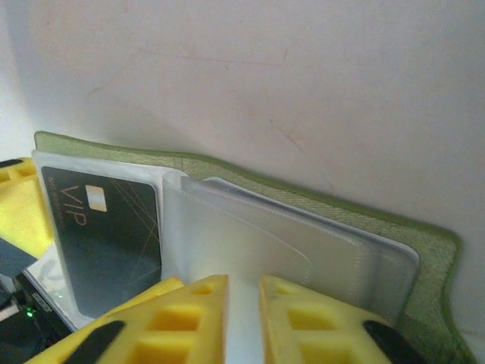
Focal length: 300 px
Estimate the distance between the fingertips and the pocket at (288, 250). Use a full sentence.
=> Measured from the fingertips, the pocket at (288, 250) is 1.9cm away.
